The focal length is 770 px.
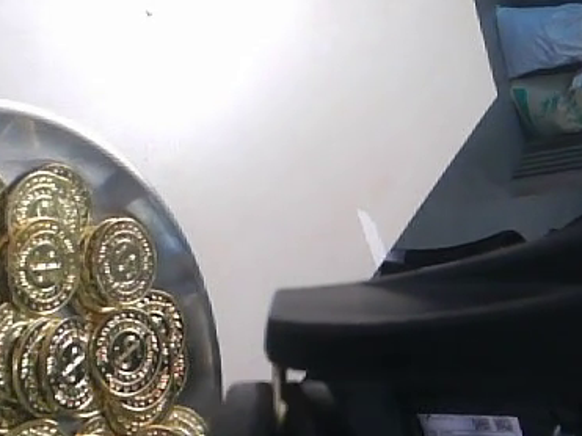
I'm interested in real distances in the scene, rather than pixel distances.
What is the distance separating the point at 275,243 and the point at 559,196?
3637 millimetres

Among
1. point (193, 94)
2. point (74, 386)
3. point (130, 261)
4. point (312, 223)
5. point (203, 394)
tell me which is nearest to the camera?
point (74, 386)

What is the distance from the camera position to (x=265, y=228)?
41.2 centimetres

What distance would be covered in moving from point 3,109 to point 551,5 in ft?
12.454

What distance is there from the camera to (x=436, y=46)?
2.261ft

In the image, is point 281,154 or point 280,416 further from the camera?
point 281,154

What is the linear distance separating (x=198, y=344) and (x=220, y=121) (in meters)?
0.118

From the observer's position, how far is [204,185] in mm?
369

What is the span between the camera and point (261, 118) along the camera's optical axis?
16.59 inches

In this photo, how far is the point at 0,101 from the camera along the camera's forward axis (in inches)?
10.62

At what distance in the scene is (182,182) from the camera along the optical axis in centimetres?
35.5

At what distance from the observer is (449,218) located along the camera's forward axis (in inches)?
109.30

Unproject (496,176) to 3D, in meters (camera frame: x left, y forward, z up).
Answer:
(-0.875, 3.316, 0.177)

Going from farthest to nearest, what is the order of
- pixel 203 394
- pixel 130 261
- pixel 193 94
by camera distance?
1. pixel 193 94
2. pixel 203 394
3. pixel 130 261

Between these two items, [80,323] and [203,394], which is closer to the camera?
[80,323]

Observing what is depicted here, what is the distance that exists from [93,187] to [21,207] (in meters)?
0.035

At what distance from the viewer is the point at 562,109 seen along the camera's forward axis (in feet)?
11.883

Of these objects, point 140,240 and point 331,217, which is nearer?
point 140,240

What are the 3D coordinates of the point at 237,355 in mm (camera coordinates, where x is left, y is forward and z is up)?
(26, 376, -67)

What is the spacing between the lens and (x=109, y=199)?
301mm

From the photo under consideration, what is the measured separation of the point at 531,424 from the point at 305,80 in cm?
23.9

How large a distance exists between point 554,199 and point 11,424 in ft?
12.602

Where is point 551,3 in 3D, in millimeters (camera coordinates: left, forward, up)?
(-1237, 3739, 1017)
